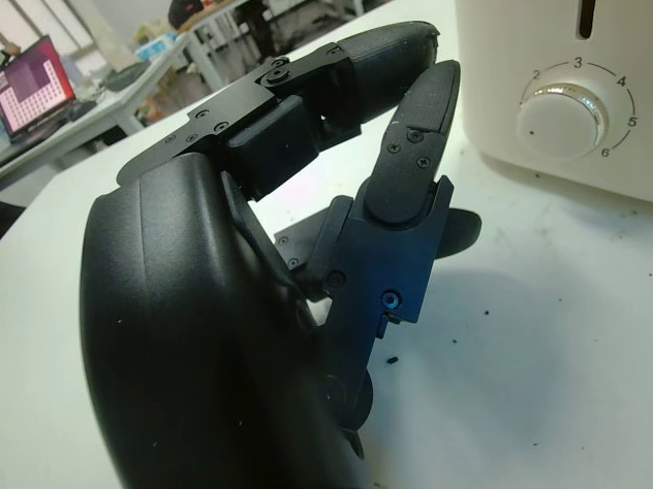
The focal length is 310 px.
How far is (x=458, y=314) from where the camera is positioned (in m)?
0.125

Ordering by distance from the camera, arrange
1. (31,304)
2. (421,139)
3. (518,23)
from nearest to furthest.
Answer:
(421,139) → (518,23) → (31,304)

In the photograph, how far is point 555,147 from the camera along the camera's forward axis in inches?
4.45

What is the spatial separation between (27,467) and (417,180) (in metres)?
0.238

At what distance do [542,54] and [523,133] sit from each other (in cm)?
2.7

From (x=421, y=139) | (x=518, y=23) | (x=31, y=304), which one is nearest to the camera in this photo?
(x=421, y=139)

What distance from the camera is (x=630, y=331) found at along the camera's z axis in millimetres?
100

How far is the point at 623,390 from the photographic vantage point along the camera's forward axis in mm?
91

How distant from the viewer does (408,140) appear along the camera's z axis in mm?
80

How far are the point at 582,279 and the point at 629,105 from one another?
0.060 m

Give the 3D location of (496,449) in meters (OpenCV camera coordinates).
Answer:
(0.051, 0.061, 0.094)

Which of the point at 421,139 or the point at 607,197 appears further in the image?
the point at 607,197

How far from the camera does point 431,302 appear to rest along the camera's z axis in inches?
5.21

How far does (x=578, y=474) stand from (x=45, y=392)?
26.6 cm

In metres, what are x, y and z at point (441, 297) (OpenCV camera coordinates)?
(0.049, 0.022, 0.132)

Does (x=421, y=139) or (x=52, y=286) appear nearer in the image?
(x=421, y=139)

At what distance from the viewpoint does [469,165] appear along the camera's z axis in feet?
0.583

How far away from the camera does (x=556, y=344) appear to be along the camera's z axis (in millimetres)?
106

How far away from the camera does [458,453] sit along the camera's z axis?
97 millimetres

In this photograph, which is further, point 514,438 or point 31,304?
point 31,304

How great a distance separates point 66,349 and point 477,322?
0.257 metres

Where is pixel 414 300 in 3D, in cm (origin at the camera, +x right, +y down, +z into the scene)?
(2.1, 1.3, 7.3)

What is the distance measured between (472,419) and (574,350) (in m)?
0.041
